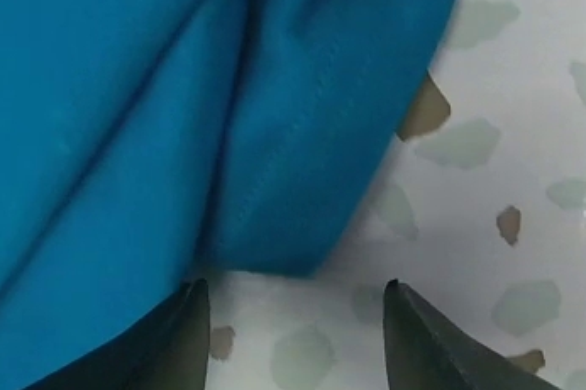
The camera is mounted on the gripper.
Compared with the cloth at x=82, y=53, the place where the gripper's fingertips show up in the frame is lower.
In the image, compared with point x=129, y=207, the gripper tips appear lower.
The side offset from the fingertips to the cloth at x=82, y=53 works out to 0.041 m to the left.
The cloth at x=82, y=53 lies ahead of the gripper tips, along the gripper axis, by 0.026 m.
